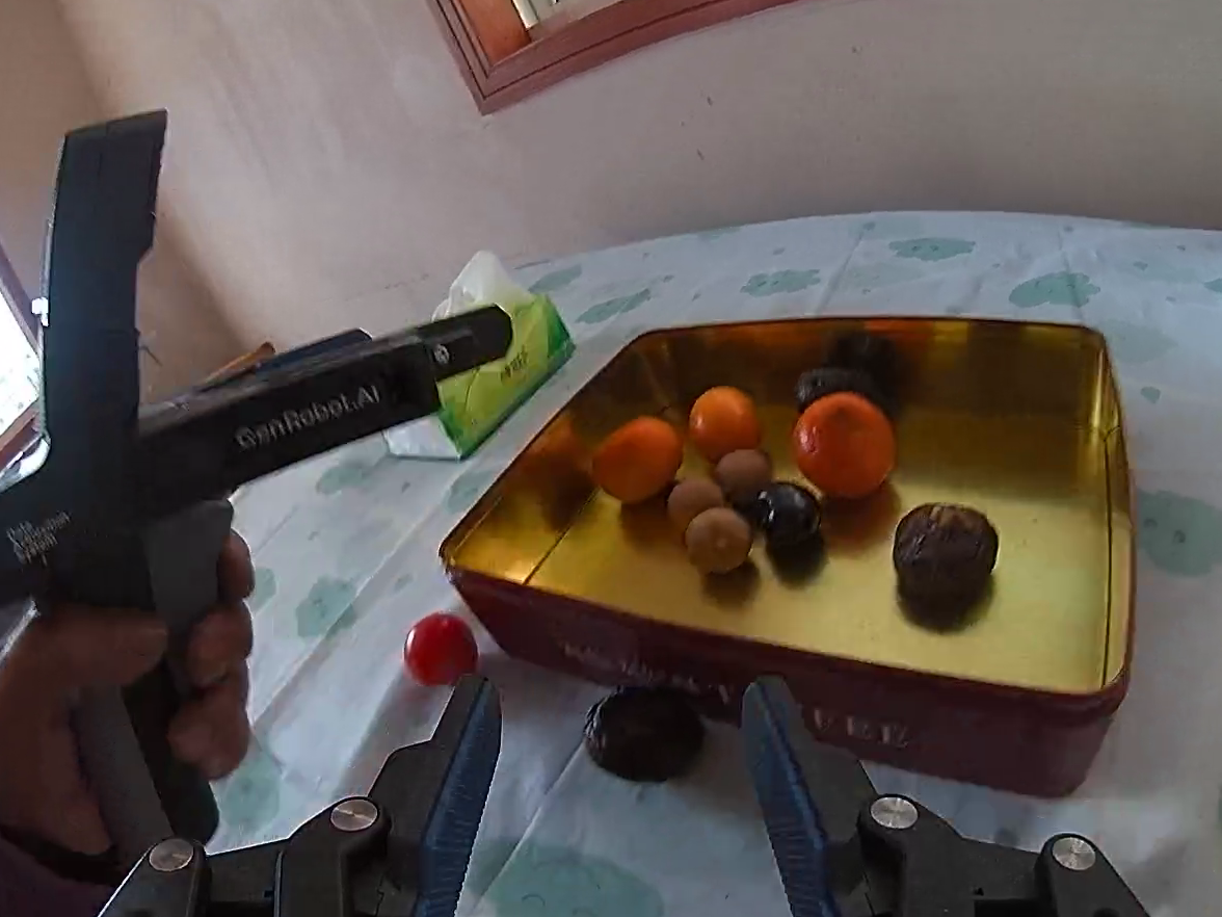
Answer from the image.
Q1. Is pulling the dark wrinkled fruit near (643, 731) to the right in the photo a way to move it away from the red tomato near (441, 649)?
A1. yes

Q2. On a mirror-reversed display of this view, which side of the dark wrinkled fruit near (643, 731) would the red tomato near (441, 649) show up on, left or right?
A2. right

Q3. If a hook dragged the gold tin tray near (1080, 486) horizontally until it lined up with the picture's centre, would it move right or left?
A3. left

